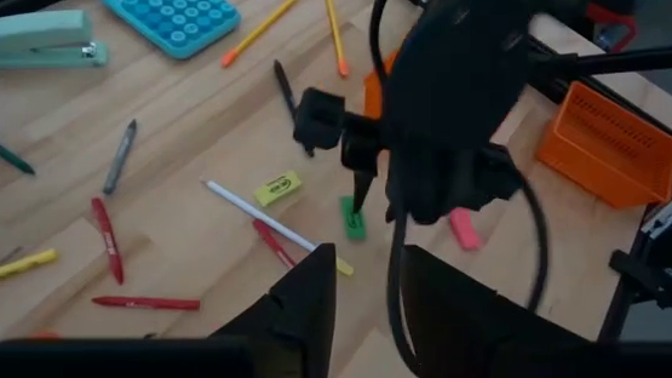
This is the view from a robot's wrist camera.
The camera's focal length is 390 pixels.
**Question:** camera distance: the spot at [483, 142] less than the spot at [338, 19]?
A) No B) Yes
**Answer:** B

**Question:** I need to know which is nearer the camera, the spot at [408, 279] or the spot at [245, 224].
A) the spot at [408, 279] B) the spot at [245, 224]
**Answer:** A

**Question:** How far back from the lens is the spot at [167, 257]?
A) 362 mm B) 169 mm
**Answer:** A

